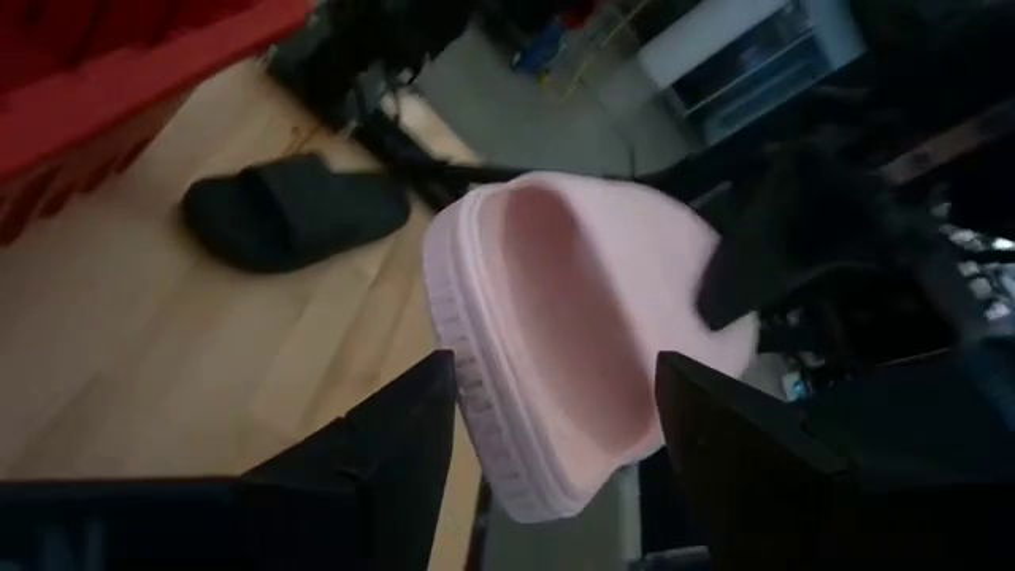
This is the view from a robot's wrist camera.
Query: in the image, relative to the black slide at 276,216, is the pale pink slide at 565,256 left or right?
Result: right
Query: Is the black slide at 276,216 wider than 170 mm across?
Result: No.
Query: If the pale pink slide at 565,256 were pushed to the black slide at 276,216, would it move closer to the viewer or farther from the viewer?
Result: farther
